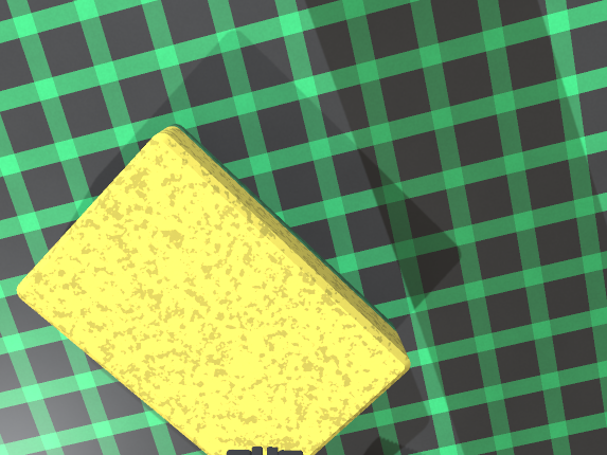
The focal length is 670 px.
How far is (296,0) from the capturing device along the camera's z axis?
0.195m

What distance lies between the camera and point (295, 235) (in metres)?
0.207

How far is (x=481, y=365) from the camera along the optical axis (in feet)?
0.740

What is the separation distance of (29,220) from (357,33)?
117 mm

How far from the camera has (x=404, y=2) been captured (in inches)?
7.72

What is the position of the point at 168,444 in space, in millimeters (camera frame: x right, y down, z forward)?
(-47, 75, 229)

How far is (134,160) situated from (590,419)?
6.87 inches

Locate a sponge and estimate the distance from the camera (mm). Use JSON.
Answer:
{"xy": [214, 308], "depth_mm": 186}

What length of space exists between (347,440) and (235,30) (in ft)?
0.461

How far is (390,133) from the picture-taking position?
205 mm

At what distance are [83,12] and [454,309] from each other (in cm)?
14.8

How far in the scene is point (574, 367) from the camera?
0.227 meters

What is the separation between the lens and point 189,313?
0.612ft

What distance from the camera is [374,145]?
206 mm

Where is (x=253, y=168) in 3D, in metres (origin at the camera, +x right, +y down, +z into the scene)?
(-0.015, -0.018, 0.206)
